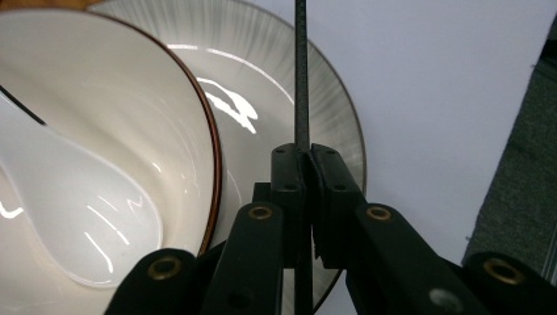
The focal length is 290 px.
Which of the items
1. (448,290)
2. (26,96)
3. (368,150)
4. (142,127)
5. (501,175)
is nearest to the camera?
(448,290)

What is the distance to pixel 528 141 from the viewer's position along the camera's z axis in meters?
0.860

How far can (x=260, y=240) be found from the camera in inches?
2.42

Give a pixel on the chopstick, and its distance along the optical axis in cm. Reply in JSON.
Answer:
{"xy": [301, 79], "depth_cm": 11.0}

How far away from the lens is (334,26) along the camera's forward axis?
0.182m

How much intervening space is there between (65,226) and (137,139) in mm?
45

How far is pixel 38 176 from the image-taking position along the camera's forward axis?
10.3 centimetres

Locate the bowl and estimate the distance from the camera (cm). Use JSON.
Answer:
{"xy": [132, 131], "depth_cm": 13.0}

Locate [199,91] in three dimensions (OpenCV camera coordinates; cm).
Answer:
(-2.3, -2.0, 8.5)

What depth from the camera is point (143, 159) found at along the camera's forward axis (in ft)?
0.431

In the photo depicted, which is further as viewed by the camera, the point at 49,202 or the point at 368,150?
the point at 368,150

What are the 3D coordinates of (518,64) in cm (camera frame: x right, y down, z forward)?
(15.6, -6.0, 18.3)

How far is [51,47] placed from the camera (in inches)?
3.77

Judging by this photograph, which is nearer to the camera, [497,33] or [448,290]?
[448,290]

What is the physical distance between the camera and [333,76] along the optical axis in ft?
0.451

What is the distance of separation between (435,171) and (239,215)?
0.133 m

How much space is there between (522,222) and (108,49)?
1045mm

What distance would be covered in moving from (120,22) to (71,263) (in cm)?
9.4

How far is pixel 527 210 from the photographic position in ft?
2.640
